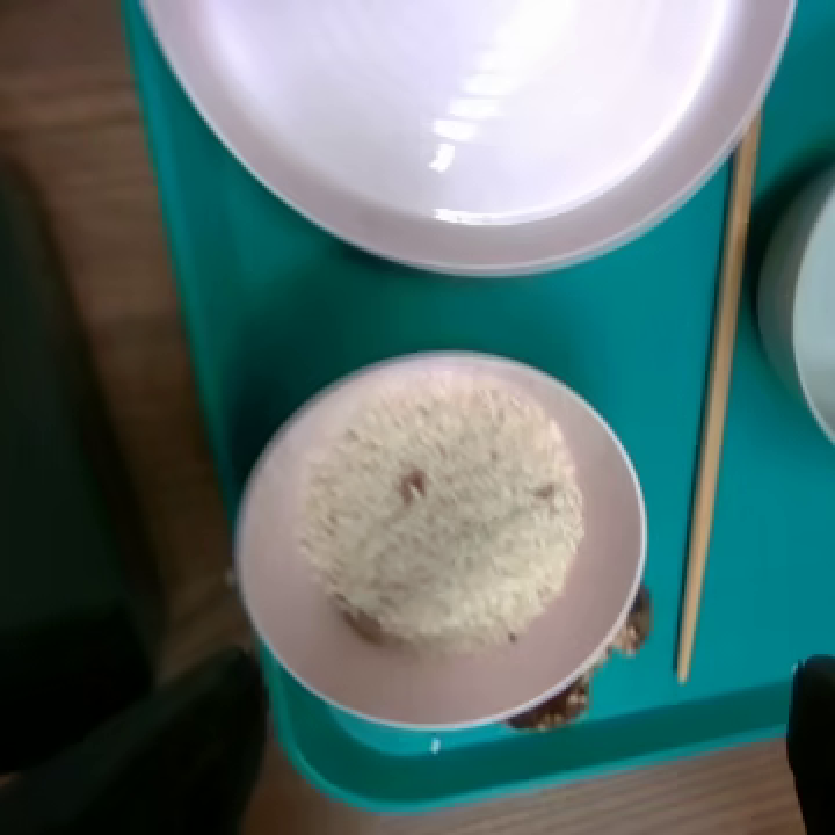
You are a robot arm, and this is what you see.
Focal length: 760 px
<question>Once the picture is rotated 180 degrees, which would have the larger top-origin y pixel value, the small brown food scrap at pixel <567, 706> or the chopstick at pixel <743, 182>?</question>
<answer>The chopstick.</answer>
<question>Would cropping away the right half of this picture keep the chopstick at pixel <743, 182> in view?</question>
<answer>No.</answer>
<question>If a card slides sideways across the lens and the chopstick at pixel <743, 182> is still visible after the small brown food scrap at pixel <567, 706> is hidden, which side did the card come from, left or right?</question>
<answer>Left.</answer>
